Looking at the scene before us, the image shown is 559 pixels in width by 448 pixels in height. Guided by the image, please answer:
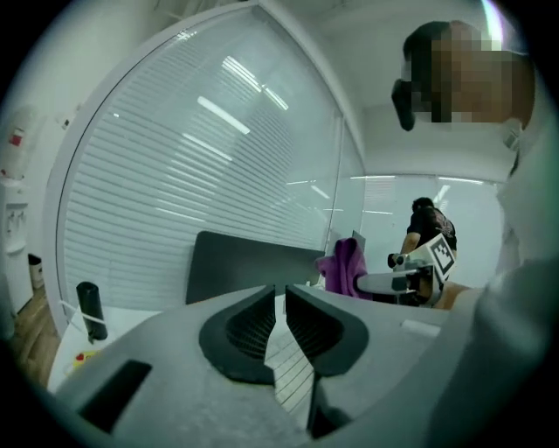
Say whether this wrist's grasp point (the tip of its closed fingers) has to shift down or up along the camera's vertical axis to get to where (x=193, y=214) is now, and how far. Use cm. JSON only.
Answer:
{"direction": "up", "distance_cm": 7.5}

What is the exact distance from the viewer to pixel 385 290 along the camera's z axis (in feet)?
0.464

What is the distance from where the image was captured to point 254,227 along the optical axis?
509 mm

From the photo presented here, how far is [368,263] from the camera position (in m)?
1.749

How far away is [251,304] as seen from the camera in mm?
76

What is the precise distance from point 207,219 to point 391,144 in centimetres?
285.9

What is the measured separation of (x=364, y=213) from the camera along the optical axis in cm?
193.4

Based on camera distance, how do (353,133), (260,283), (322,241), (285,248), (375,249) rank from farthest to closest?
(375,249)
(353,133)
(322,241)
(285,248)
(260,283)

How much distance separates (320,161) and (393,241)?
5.774 ft

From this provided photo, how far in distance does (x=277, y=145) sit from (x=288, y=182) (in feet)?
0.586

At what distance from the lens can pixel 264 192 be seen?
0.526 m

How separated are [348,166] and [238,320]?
1.570m

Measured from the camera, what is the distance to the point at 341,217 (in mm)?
1146

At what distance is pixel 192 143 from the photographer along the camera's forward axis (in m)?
0.308

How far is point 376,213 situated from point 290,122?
1.963 m

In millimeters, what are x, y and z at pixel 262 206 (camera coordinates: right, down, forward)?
(-71, -62, 527)

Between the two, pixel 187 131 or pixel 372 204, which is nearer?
pixel 187 131

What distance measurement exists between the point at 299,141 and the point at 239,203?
0.491 metres

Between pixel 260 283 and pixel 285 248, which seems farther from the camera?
pixel 285 248

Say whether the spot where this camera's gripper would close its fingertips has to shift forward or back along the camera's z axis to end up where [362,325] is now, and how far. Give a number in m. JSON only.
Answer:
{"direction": "back", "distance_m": 0.067}

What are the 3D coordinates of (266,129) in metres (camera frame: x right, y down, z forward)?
(-0.056, -0.391, 0.491)

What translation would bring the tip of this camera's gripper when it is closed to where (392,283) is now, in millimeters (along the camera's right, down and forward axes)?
(147, 32, 29)

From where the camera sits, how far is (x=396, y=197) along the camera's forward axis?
1680 mm

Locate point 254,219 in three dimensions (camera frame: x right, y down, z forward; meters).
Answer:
(-0.099, -0.011, 0.506)

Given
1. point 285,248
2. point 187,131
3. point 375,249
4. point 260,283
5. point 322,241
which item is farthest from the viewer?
point 375,249

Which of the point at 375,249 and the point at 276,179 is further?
the point at 375,249

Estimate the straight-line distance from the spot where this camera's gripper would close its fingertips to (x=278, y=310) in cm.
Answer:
45.9
